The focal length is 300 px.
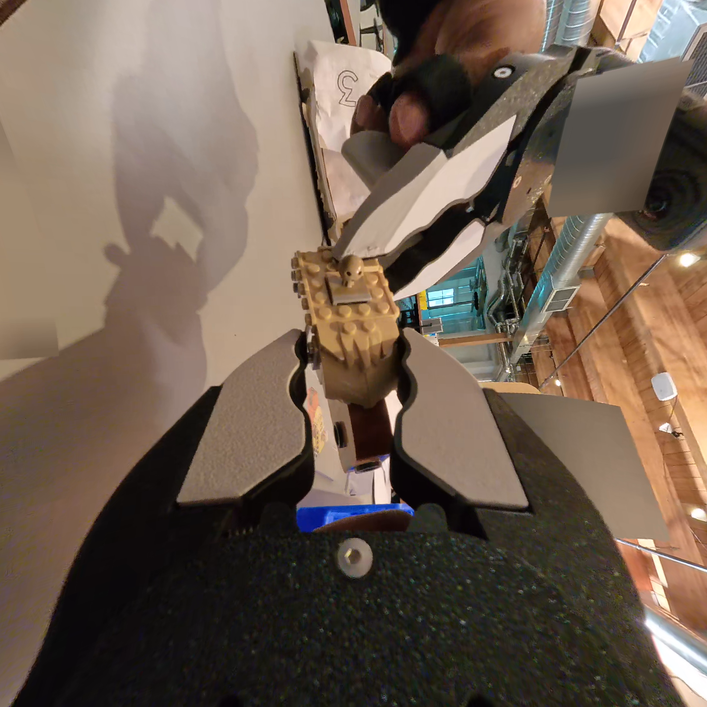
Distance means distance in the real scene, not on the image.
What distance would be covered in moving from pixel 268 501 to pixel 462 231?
6.15 inches

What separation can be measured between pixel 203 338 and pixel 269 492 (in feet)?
0.49

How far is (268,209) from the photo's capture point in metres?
0.28

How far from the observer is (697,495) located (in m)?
3.16

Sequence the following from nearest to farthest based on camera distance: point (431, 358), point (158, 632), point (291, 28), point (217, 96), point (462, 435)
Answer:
point (158, 632) → point (462, 435) → point (431, 358) → point (217, 96) → point (291, 28)

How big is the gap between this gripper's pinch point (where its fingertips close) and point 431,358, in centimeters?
4.9

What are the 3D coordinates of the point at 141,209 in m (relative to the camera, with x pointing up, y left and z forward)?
(0.075, 0.110, 0.155)

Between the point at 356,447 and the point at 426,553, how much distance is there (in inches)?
2.51

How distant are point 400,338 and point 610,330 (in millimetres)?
5570

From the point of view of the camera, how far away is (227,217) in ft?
0.73

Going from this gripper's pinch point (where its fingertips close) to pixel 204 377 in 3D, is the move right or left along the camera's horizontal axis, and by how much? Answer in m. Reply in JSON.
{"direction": "left", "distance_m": 0.093}

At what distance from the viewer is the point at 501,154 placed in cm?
13.5

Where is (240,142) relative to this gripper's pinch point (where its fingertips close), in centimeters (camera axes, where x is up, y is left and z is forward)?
(16.7, 9.4, 10.4)

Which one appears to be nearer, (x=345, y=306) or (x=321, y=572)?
(x=321, y=572)

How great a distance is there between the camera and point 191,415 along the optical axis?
0.266ft

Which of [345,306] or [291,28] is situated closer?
[345,306]

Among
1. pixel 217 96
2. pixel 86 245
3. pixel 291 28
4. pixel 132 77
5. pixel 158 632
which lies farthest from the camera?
pixel 291 28

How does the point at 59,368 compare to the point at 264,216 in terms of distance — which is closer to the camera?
the point at 59,368

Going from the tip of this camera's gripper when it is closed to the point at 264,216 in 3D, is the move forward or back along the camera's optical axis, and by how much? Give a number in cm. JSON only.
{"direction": "forward", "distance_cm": 12.9}

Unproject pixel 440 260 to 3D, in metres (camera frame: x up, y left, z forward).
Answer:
(0.051, -0.048, 0.164)

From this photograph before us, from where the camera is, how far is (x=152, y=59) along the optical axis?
6.76 inches

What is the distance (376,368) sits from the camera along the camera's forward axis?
0.377 feet

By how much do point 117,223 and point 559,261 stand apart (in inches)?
187.71

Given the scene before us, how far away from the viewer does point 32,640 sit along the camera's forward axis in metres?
0.10

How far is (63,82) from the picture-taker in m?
0.13

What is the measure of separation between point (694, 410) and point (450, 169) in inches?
161.18

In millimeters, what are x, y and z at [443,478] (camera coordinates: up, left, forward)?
(-28, -20, 67)
